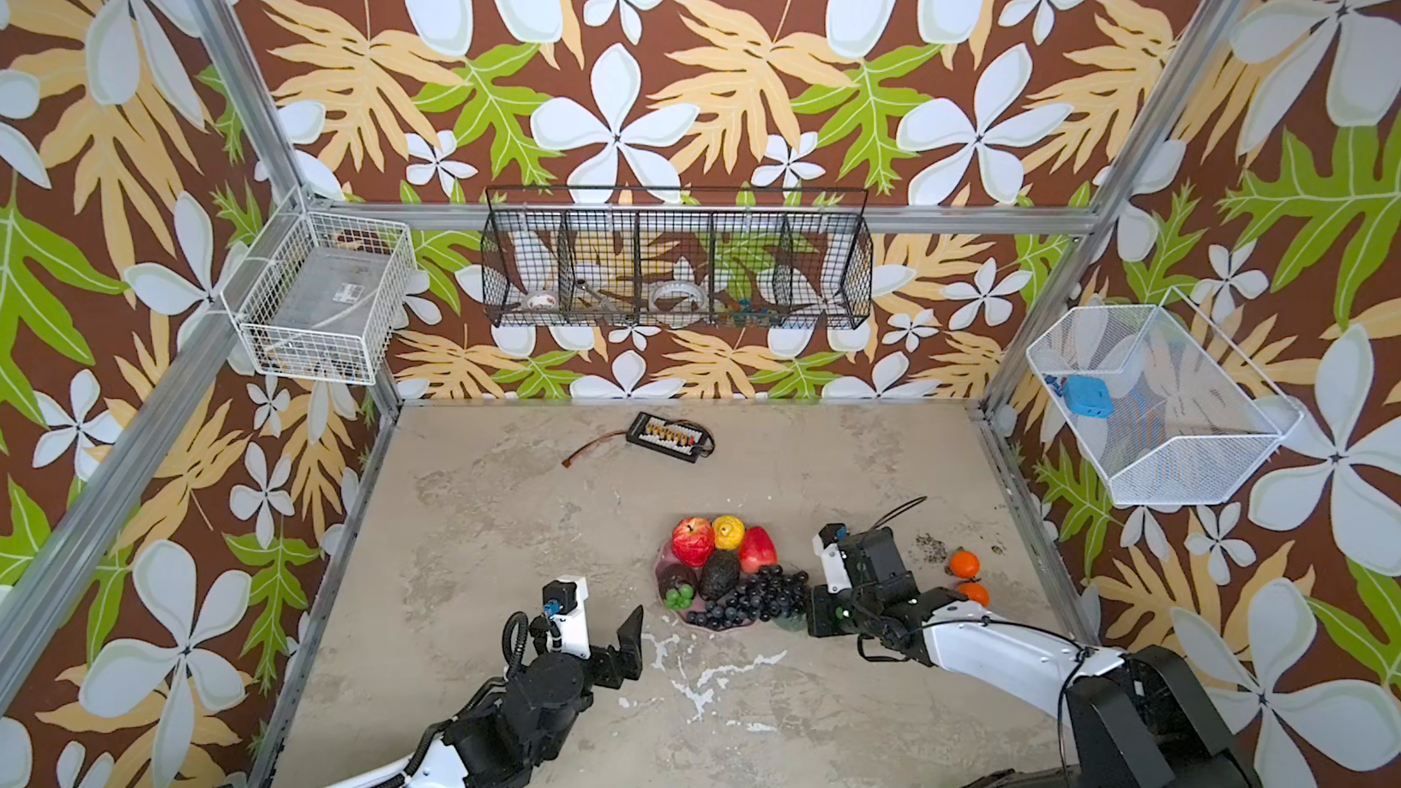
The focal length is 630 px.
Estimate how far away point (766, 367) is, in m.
1.201
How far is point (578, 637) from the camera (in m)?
0.702
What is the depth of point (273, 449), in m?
0.896
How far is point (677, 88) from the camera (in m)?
0.817
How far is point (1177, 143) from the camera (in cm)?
82.3
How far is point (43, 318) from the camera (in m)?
0.546
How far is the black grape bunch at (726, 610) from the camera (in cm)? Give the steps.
Physical size ≈ 9.9 cm
Endpoints: (693, 610), (760, 610)
Apparent size = 760 − 693 = 67 px
Depth = focal length × physical size / apparent size = 630 × 9.9 / 67 = 93.1 cm
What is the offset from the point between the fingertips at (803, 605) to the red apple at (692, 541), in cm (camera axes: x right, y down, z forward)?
-16.3, -9.2, 1.9
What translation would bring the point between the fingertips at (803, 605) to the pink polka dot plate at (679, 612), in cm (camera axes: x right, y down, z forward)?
-18.3, 1.0, 0.1
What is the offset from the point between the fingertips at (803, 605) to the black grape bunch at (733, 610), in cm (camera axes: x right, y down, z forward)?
-10.6, 0.2, -2.1
